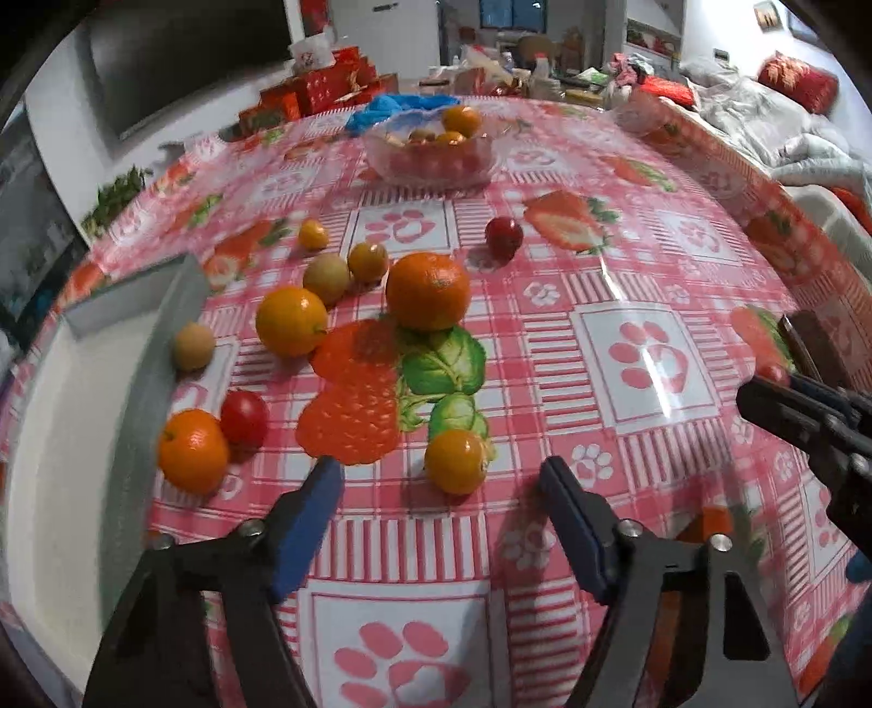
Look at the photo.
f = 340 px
What width must the gripper clear to close on the big orange @ (428,295)?
(A) 2.7 cm (B) 5.4 cm (C) 3.8 cm (D) 1.9 cm
C
From this vantage point, how far off is the small orange fruit @ (192,446)?
(A) 10.6 cm (B) 22.9 cm
A
Next, the distance between the big orange @ (428,295) and the red cherry tomato @ (243,409).
(A) 2.5 cm (B) 6.0 cm (C) 9.3 cm (D) 3.9 cm
C
